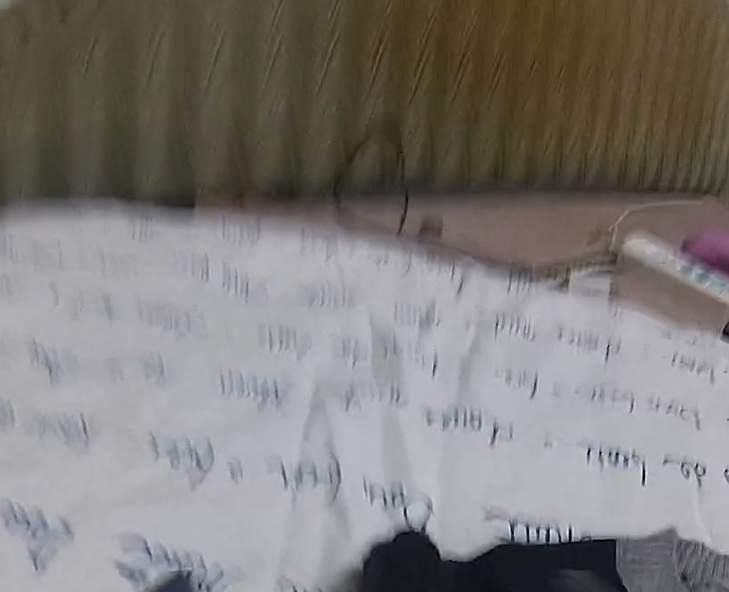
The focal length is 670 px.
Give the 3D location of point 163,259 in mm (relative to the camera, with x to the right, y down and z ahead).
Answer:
(-150, -31, 497)

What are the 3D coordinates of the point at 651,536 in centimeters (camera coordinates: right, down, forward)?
(12.6, 10.1, 26.5)

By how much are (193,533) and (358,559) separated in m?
0.07

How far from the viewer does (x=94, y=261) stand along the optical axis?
0.48 meters

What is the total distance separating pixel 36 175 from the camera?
69.4 centimetres

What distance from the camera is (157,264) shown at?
1.602 feet

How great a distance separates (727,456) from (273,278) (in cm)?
32.3

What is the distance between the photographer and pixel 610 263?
81.5cm

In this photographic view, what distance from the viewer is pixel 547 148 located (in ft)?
3.83

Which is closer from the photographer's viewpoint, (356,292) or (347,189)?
(356,292)

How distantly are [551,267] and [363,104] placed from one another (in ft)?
1.14

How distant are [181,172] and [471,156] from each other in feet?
1.56

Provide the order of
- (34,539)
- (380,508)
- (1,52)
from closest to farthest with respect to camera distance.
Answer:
(34,539) < (380,508) < (1,52)

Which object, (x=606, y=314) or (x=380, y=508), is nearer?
(x=380, y=508)

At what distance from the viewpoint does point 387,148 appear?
96.7cm

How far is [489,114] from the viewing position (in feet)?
3.48

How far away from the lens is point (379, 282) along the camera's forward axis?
0.49 meters

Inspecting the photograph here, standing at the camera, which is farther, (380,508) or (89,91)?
(89,91)

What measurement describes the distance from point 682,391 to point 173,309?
336 millimetres

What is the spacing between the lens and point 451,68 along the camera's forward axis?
0.98 metres

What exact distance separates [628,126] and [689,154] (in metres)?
0.29

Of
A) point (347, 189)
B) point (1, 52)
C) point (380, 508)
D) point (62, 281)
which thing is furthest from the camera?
point (347, 189)

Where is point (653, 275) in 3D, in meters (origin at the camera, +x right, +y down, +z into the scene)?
(0.343, -0.034, 0.765)
